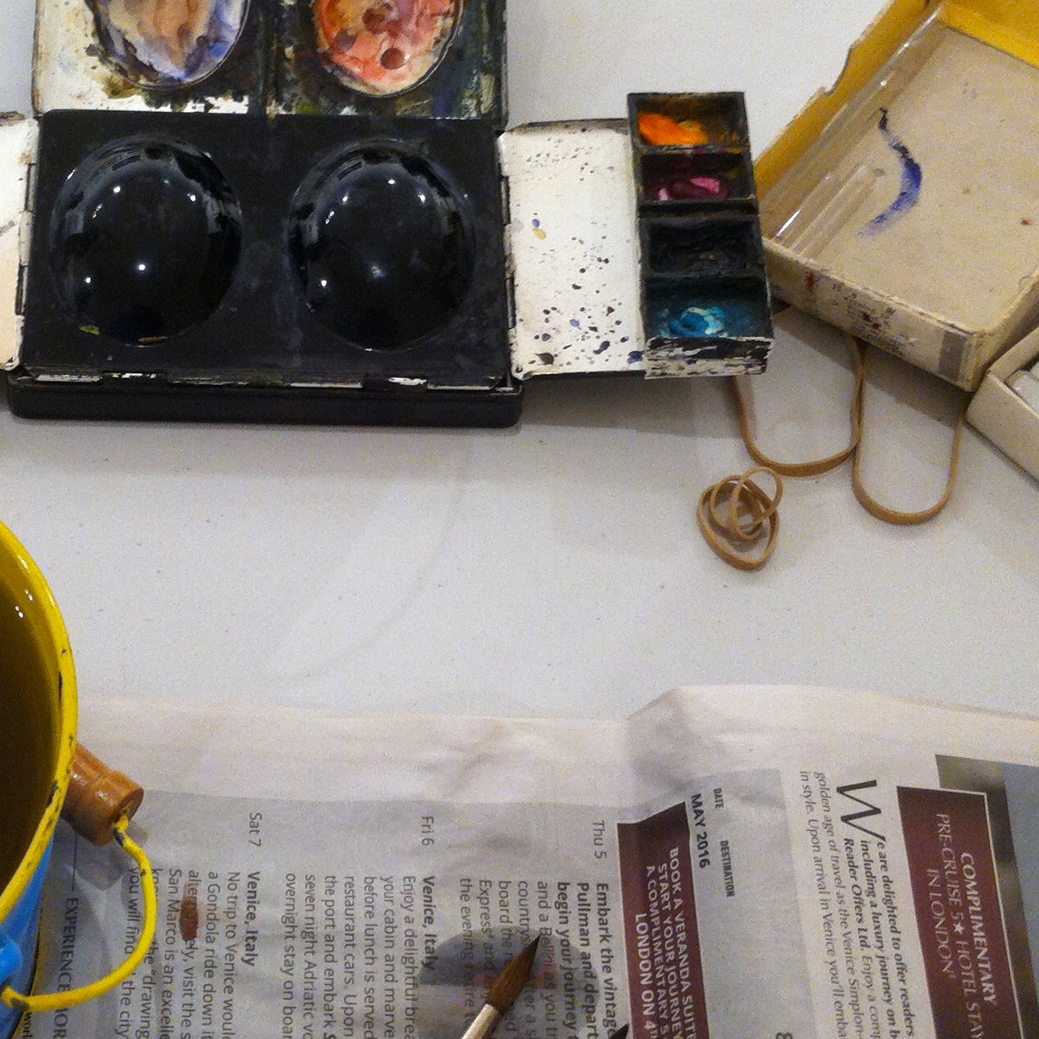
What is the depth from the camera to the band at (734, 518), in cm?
61.2
